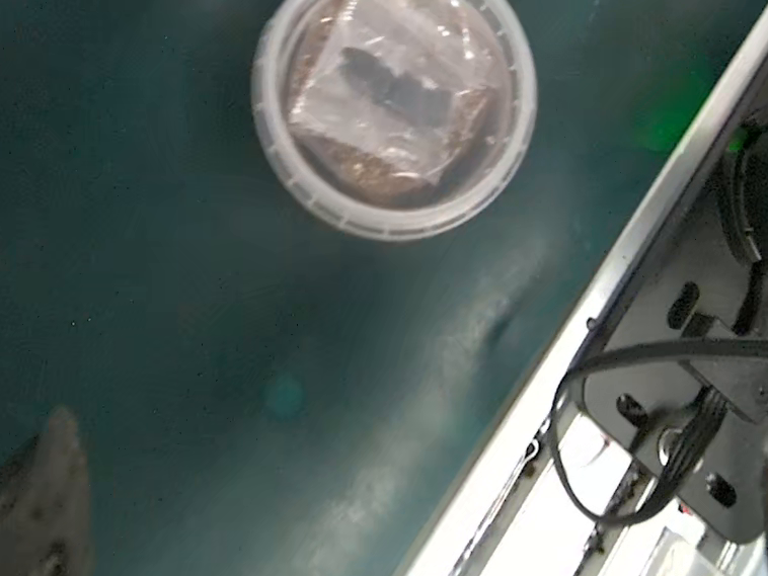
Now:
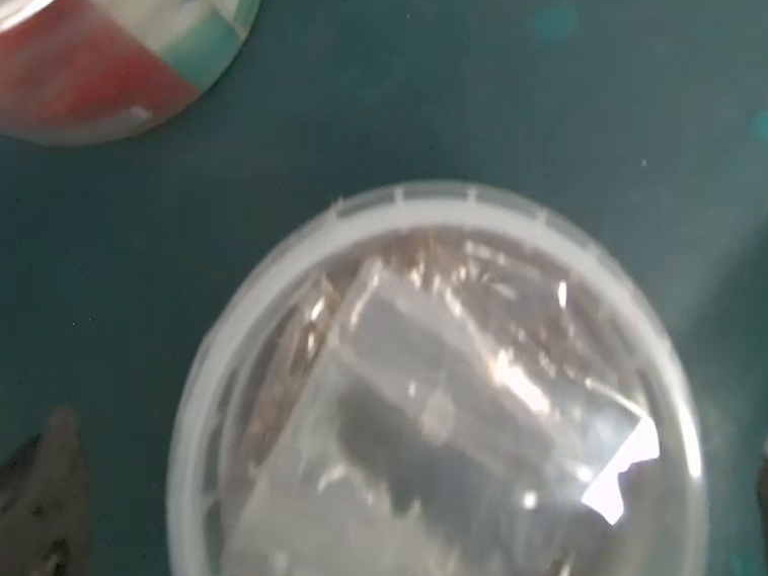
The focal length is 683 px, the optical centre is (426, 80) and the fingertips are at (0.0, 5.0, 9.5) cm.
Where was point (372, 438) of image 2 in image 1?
[363, 72]
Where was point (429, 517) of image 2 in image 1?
[394, 107]
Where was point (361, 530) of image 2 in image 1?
[359, 113]
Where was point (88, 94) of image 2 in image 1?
out of view
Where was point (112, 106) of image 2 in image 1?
out of view
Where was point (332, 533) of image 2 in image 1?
[345, 114]
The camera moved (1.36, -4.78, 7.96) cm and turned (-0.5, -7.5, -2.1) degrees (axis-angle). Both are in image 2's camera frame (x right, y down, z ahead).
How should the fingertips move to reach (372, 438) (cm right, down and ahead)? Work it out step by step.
In image 1: (363, 72)
Lens distortion: small
With the camera's turn undone = (363, 72) rotated by (0.5, 7.5, 2.1) degrees = (453, 65)
Parallax in y = 65 − 438 = -373 px
Pixels from centre = 65 − 80 = -15 px
Depth = (focal length × move down − pixels from centre × move ahead) / parallax = (683 × (-4.78) − (-15) × 7.96) / (-373) = (-3264.74 − (-119.4)) / (-373) = -3145.34 / (-373) = 8.4 cm
Right of the camera ≈ -0.7 cm
Down from the camera ≈ 4.1 cm
Offset = (right, down, depth) − fingertips = (-0.7, 4.1, 8.4) − (0.0, 5.0, 9.5) = (-0.7, -0.9, -1.1) cm
Between the fingers? maybe
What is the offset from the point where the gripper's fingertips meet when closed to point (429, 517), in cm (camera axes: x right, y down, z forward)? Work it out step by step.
In image 1: (394, 107)
Lens distortion: small
With the camera's turn undone = (394, 107) rotated by (0.5, 7.5, 2.1) degrees = (483, 102)
Parallax in y = 102 − 517 = -415 px
Pixels from centre = 102 − 80 = 22 px
Depth = (focal length × move down − pixels from centre × move ahead) / parallax = (683 × (-4.78) − 22 × 7.96) / (-415) = (-3264.74 − 175.12) / (-415) = -3439.86 / (-415) = 8.3 cm
Right of the camera ≈ 0.0 cm
Down from the camera ≈ 5.0 cm
Offset = (right, down, depth) − fingertips = (0.0, 5.0, 8.3) − (0.0, 5.0, 9.5) = (0.0, 0.0, -1.2) cm
Between the fingers? yes
